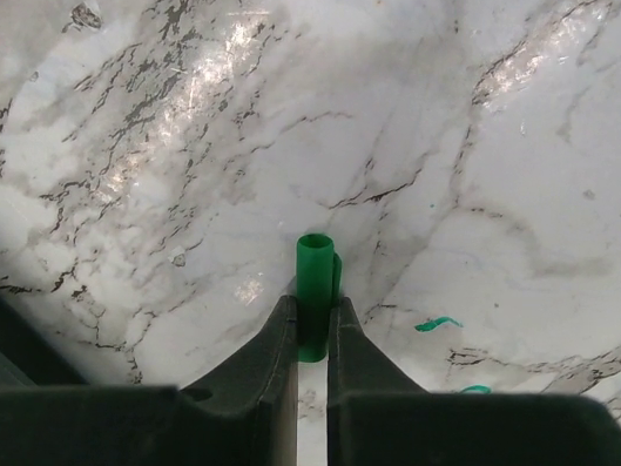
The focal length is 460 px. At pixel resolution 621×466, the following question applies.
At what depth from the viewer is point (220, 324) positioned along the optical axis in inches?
6.21

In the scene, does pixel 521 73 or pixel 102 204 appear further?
pixel 102 204

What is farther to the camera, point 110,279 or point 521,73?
point 110,279

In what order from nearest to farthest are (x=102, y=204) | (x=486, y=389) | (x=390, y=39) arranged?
1. (x=390, y=39)
2. (x=102, y=204)
3. (x=486, y=389)

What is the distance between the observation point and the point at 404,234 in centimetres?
13.8

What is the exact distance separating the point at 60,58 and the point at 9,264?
70 mm

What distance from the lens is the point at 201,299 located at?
0.154m

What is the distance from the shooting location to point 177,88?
0.125m

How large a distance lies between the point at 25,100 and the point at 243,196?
0.207 feet

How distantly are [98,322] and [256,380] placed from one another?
10.3 centimetres

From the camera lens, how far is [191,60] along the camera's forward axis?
12.1 centimetres

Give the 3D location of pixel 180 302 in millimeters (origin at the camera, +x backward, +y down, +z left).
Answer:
(-155, 23, 43)

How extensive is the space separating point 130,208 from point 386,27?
8.9 centimetres

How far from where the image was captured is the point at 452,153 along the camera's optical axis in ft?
0.416

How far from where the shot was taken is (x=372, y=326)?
15.4 cm

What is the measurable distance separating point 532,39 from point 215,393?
110mm

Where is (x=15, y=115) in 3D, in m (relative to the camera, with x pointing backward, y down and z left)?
(-0.131, -0.032, 0.080)

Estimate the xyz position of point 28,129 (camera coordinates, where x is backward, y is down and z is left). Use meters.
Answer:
(-0.132, -0.029, 0.078)

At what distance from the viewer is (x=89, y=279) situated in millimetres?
153

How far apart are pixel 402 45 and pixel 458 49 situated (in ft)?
0.047

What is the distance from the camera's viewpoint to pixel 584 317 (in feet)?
0.483

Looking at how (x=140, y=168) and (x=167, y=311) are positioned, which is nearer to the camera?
(x=140, y=168)

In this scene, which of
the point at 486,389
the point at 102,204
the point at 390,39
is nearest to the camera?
the point at 390,39
